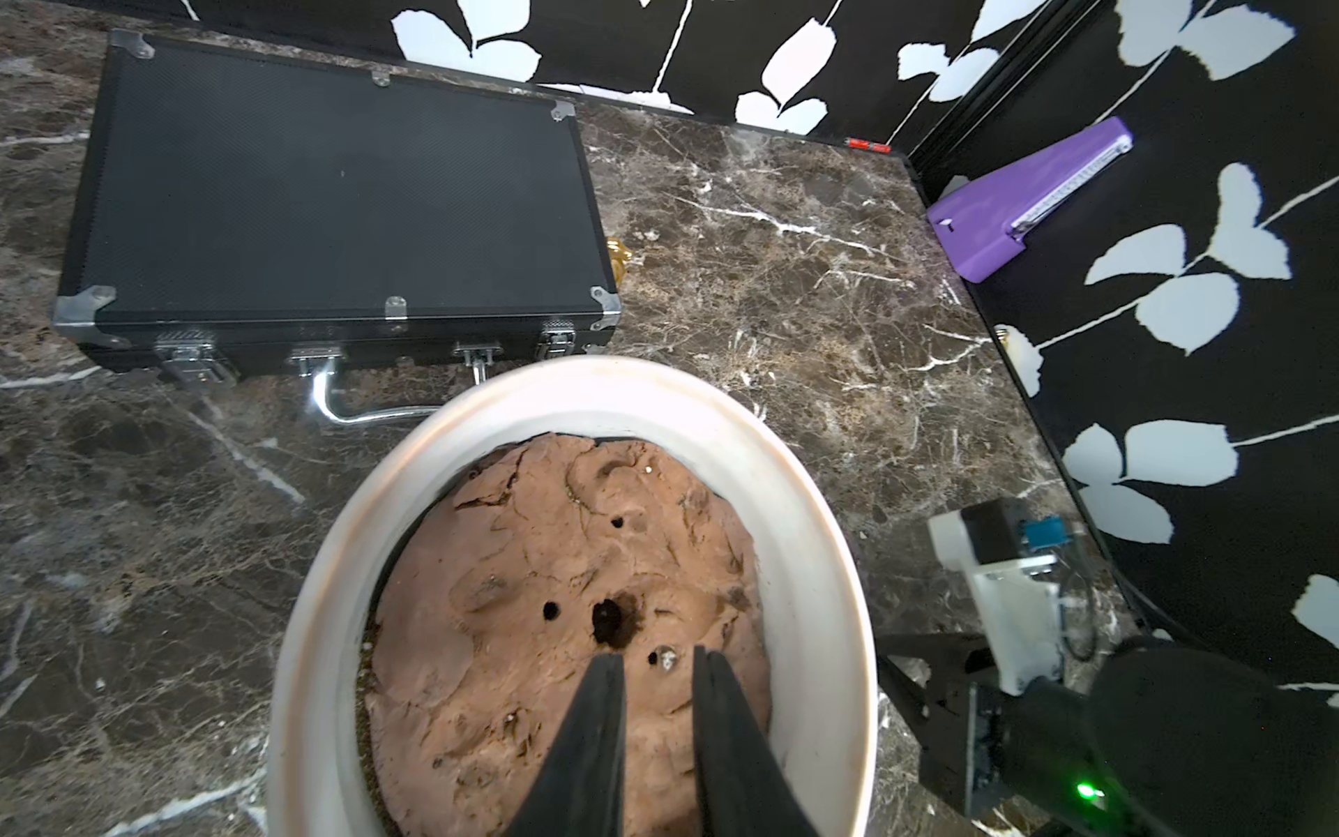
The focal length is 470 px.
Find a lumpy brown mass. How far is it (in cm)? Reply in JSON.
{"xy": [583, 553], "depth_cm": 21.2}
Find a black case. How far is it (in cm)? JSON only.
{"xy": [304, 204], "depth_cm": 29.2}
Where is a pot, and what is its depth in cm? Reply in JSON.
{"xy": [597, 396], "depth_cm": 21.1}
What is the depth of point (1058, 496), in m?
0.530
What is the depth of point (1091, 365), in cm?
58.6
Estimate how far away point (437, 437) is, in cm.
16.7
